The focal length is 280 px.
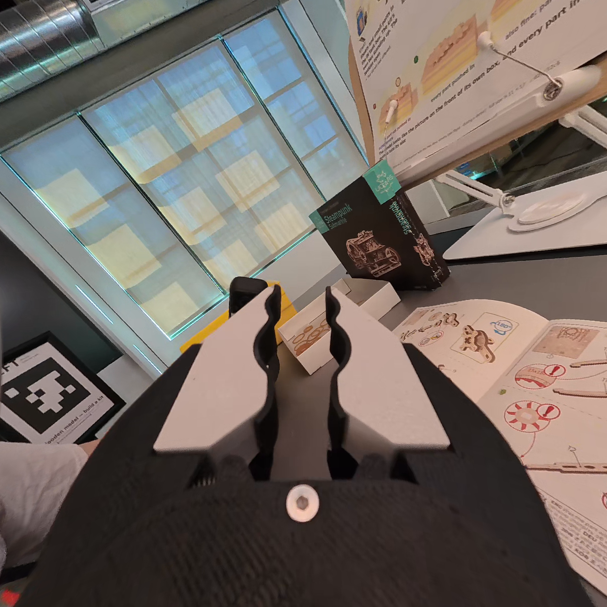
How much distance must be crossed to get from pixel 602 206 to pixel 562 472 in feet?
0.976

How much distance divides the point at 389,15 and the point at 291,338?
47.0 centimetres

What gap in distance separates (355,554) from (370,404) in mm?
33

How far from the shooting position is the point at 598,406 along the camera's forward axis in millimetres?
143

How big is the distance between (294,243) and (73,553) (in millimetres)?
3169

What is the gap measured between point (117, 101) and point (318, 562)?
3591mm

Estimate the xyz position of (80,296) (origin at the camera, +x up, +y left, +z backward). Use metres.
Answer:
(0.053, 1.926, -2.432)

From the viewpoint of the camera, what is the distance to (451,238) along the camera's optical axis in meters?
0.475

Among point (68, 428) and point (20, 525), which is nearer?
point (20, 525)

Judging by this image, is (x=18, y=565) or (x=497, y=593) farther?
(x=18, y=565)

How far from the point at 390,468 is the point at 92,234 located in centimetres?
327.6

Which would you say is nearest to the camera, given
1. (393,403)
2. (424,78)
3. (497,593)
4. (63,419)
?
(497,593)

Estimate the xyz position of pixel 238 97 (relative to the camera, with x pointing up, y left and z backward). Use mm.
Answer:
(2099, 659, -2904)

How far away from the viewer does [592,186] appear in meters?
0.320

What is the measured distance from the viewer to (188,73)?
2758mm

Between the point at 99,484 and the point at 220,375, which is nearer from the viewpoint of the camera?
the point at 99,484

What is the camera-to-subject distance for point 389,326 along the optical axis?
1.163 feet

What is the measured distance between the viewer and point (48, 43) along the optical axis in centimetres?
183.2

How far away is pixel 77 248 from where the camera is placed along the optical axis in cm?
254.7

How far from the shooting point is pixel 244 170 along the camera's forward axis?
2952mm

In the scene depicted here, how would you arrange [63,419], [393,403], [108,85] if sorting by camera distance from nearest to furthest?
[393,403] → [63,419] → [108,85]

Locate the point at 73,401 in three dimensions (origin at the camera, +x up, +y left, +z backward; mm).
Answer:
(-282, 653, -791)

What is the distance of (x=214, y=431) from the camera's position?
66 millimetres
